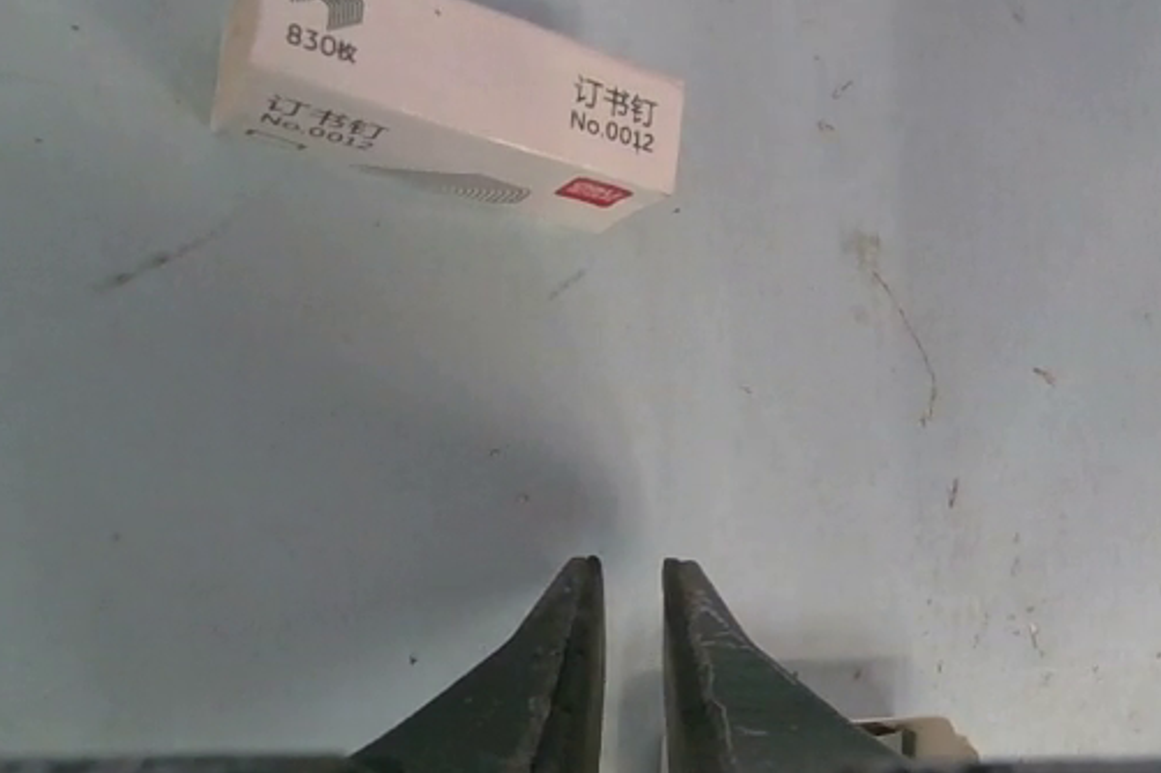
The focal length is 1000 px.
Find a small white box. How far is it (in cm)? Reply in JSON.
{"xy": [380, 75], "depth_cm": 11.1}
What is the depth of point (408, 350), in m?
0.143
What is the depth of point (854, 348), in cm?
18.7
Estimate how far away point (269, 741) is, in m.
0.134
